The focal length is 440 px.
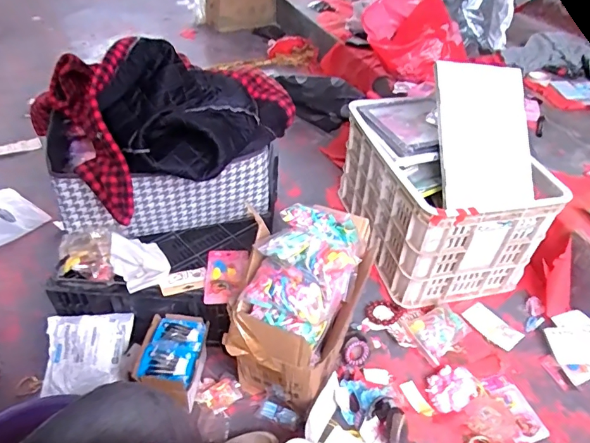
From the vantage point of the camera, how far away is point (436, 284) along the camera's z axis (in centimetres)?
103.8

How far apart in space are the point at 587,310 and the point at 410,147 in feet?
1.927

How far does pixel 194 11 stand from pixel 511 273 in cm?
212.0

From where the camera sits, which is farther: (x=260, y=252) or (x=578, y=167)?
(x=578, y=167)

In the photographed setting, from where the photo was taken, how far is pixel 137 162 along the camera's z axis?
755 mm

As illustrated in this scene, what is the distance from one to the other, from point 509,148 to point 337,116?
0.845 meters

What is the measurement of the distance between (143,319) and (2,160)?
1.040 meters

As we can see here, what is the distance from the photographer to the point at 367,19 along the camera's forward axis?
150.3 centimetres

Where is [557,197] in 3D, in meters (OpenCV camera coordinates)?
(0.565, -0.052, 0.939)

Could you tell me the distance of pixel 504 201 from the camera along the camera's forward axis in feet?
3.046

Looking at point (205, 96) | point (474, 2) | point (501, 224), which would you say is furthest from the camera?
point (474, 2)

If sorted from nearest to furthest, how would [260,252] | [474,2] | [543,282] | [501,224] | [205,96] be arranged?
1. [260,252]
2. [205,96]
3. [501,224]
4. [543,282]
5. [474,2]

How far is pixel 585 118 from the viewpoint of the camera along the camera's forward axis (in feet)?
4.801

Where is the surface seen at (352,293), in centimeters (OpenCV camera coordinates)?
(10.2, 12.7, 76.8)

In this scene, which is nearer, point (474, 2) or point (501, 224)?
point (501, 224)

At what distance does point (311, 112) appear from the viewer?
1785 millimetres

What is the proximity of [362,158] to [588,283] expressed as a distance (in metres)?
0.613

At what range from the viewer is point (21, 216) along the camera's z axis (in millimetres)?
1256

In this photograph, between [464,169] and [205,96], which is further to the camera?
[464,169]

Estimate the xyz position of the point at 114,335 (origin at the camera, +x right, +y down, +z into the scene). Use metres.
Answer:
(-0.351, 0.223, 0.857)

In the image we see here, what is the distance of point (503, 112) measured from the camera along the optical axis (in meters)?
1.036

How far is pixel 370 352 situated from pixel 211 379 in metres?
0.342

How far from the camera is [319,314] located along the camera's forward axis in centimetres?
68.5
